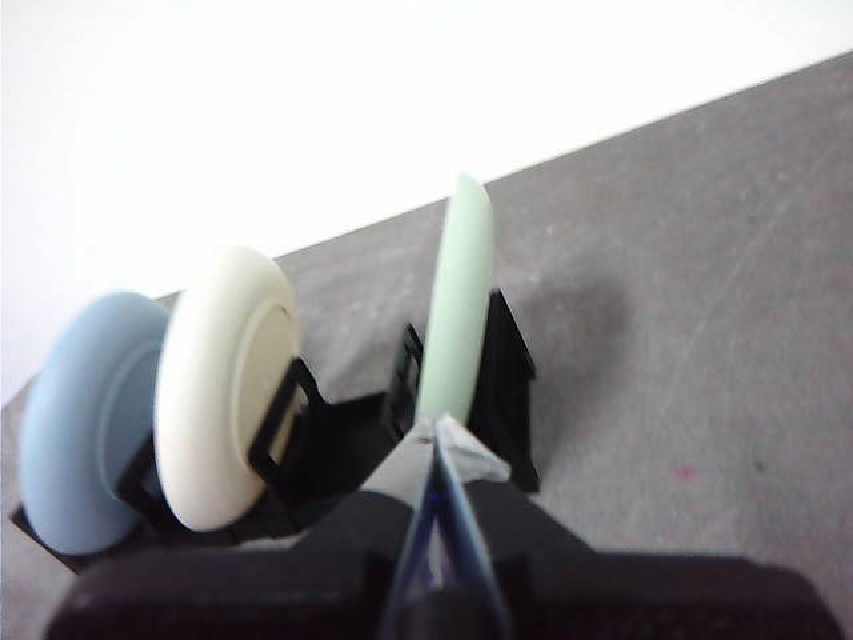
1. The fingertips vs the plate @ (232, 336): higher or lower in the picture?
lower
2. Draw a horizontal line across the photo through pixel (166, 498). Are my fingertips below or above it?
above
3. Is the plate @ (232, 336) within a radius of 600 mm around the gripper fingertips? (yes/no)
yes
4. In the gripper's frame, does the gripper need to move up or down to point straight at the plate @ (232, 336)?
down
